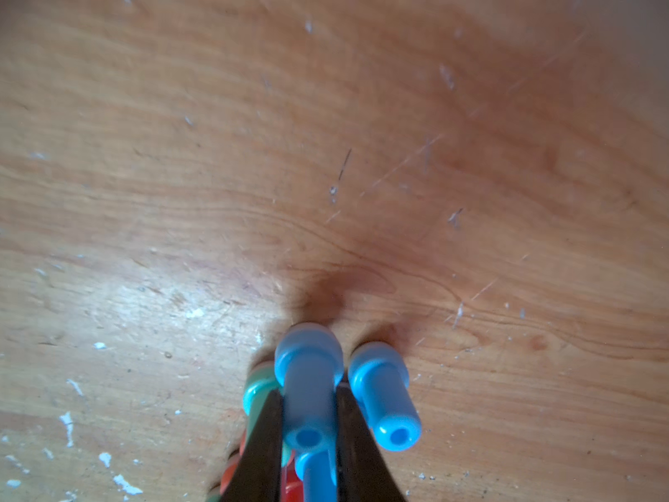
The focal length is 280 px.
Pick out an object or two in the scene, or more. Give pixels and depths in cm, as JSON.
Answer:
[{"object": "blue stamp", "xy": [308, 390], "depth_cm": 8.8}]

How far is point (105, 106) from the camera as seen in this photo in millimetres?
90

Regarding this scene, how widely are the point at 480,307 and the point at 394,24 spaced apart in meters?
0.114

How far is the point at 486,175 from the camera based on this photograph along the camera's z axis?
117 mm

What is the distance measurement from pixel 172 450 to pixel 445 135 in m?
0.189

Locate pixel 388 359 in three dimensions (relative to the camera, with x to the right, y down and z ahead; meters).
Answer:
(0.023, 0.043, 0.124)

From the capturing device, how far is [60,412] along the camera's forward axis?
0.126m

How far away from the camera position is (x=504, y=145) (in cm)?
11.4

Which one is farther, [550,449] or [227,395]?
[550,449]

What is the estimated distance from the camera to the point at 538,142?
11.6 cm

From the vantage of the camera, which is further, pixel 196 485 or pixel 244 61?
pixel 196 485

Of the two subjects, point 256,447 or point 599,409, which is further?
point 599,409

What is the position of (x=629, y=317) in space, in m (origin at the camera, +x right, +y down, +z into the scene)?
(0.143, 0.030, 0.151)

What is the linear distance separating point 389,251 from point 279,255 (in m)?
0.046

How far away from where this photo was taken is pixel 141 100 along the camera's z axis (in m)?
0.091

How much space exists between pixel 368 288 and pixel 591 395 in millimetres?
141

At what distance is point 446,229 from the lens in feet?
0.402

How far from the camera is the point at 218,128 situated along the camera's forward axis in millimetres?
97
